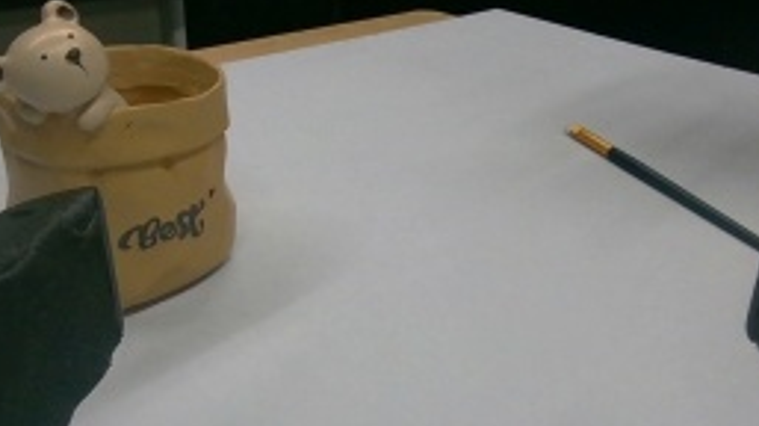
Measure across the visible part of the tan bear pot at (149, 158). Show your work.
True size ≈ 7.3 cm
Edge pixels: (9, 200), (224, 158)
Apparent size = sqrt((224 - 9)^2 + (200 - 158)^2) = 219 px
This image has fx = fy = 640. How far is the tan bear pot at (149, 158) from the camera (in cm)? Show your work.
Distance = focal length * true size / apparent size = 640 * 7.3 / 219 = 21.3 cm
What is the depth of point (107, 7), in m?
1.739
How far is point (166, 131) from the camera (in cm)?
21.0
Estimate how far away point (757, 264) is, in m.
0.298
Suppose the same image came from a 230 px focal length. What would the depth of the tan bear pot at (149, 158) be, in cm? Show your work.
Distance = focal length * true size / apparent size = 230 * 7.3 / 219 = 7.7 cm
